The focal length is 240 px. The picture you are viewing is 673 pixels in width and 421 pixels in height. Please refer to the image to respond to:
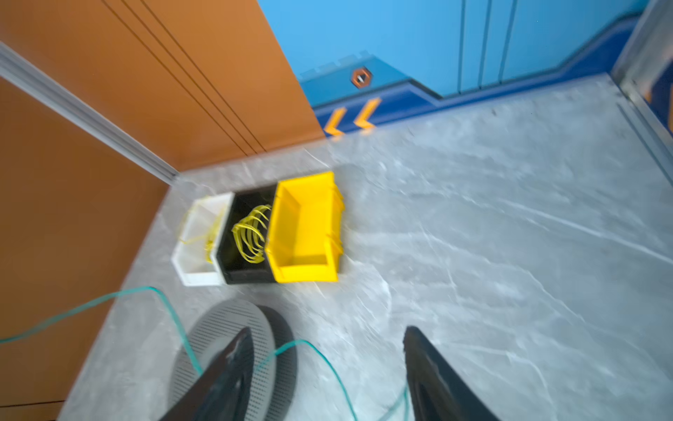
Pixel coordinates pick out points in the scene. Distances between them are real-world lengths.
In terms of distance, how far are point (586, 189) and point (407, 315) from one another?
0.32 m

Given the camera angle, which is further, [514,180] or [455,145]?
[455,145]

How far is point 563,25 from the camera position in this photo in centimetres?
39.0

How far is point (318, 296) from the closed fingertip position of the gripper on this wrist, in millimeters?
347

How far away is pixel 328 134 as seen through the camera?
64.4cm

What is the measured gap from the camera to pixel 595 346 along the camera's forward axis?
0.889ft

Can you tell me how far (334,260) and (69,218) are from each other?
727 mm

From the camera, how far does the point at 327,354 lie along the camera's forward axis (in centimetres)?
37.4

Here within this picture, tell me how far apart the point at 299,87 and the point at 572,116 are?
514 millimetres

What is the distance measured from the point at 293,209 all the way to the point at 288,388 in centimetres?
29.2

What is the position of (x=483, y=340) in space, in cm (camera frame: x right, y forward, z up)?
(20.4, 31.1, -16.9)

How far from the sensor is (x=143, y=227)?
77.8 cm

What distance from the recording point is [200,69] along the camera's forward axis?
52.7 centimetres

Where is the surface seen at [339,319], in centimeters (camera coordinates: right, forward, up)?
(1.9, 39.1, -18.0)

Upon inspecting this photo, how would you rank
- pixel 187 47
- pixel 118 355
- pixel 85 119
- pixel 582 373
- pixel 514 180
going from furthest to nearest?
pixel 85 119
pixel 118 355
pixel 187 47
pixel 514 180
pixel 582 373

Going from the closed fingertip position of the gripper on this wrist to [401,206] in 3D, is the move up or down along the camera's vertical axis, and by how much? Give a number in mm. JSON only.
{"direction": "up", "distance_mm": 46}

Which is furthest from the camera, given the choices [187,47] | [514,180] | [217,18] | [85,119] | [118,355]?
[85,119]

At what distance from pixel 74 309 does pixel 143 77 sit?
58.1 cm

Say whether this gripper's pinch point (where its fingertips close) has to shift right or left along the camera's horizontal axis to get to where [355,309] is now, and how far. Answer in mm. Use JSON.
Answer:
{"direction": "right", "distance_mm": 46}

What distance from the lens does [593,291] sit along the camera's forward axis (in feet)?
0.96

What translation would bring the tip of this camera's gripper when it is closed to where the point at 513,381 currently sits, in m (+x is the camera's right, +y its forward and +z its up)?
(0.223, 0.188, -0.149)

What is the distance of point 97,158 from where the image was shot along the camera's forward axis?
68.7 centimetres

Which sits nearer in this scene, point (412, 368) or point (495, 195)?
point (412, 368)

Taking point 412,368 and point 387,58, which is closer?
point 412,368

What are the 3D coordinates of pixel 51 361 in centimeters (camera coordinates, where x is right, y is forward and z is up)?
(-66.7, 56.7, -35.6)

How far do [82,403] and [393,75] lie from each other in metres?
0.95

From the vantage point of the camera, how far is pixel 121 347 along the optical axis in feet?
1.81
